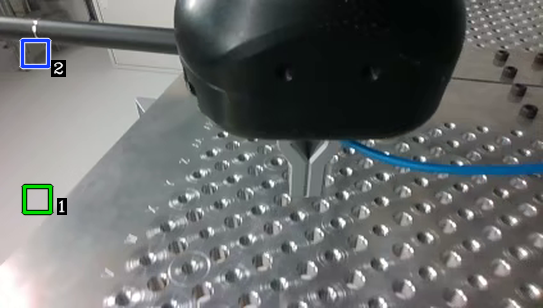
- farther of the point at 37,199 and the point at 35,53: the point at 35,53
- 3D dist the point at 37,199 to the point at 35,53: 42.2 inches
